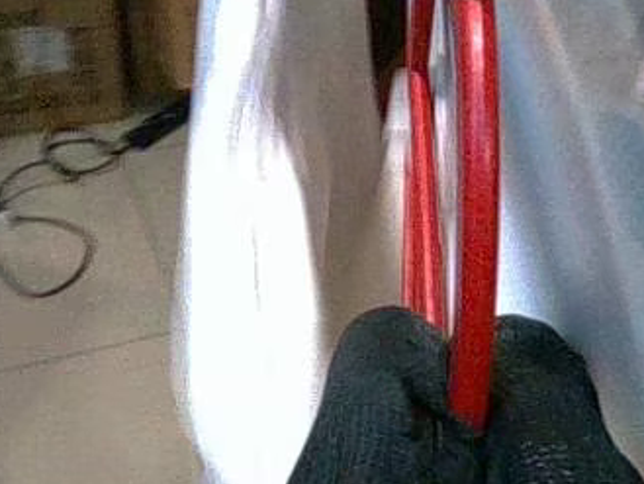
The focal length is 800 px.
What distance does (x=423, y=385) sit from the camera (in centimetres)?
7.2

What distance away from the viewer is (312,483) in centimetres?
6.4

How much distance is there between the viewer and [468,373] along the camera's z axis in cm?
7.1

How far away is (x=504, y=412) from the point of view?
7.0 centimetres
